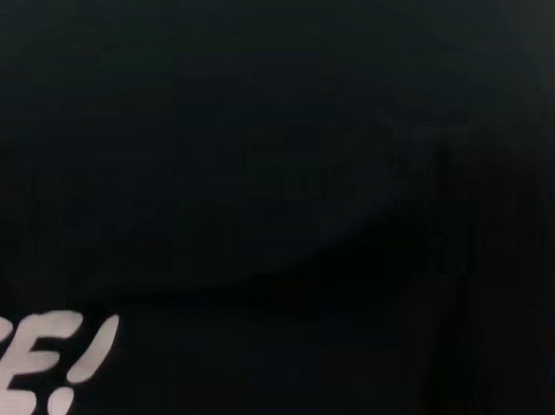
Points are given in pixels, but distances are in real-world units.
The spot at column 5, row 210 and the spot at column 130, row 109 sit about 96 mm from each other.
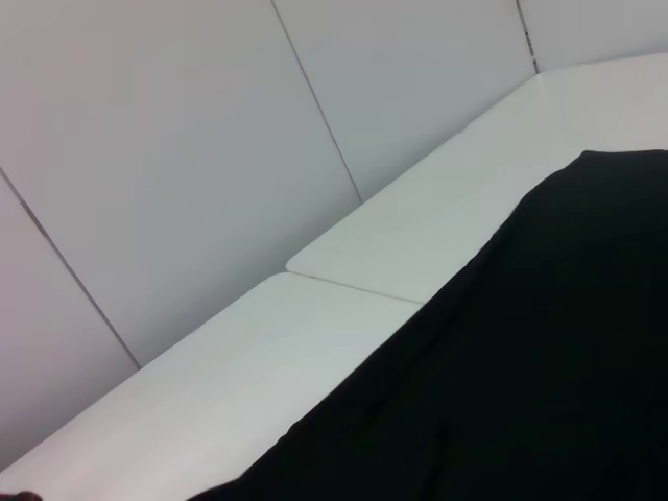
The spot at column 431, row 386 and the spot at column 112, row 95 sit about 511 mm from each other.
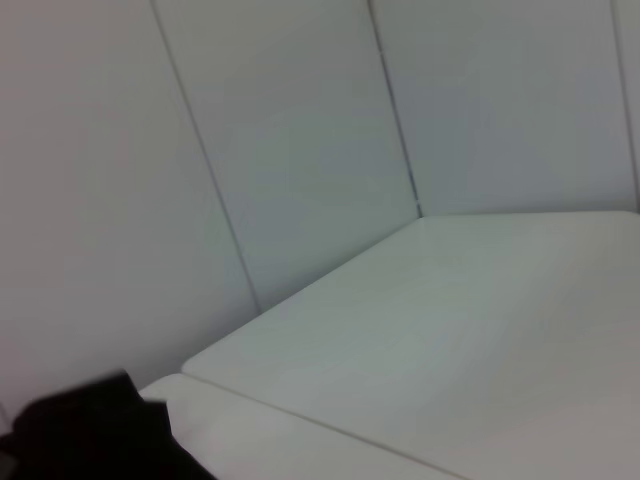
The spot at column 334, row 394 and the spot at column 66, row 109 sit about 508 mm from each other.
